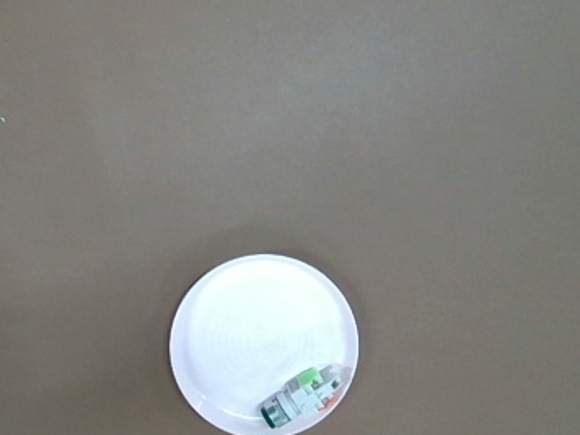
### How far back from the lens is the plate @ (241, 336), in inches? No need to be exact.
25 inches.

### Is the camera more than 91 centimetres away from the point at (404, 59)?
No.

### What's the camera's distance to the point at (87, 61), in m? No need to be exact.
0.60 metres.

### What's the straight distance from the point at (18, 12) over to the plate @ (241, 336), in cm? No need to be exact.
39 centimetres.

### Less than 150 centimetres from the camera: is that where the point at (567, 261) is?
Yes.

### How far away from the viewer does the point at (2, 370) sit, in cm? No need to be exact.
61 centimetres.

